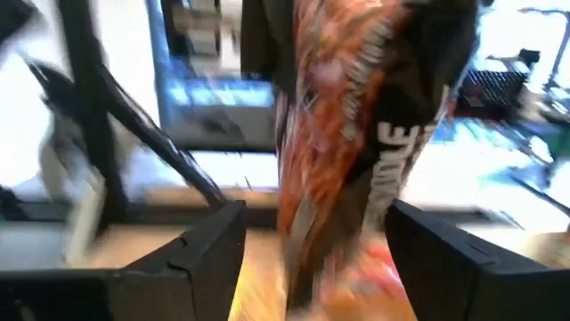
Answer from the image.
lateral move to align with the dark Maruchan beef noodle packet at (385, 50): 12 millimeters to the right.
